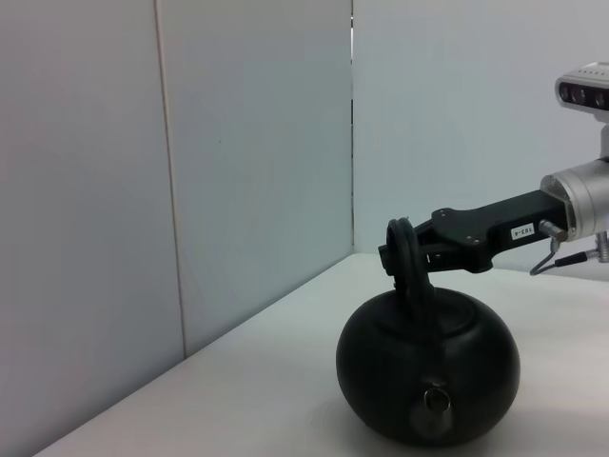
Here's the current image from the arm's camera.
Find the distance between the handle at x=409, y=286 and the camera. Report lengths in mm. 414 mm
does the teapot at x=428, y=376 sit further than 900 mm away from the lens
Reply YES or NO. NO
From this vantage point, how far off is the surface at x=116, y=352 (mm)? 511 mm
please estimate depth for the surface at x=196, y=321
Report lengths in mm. 602 mm
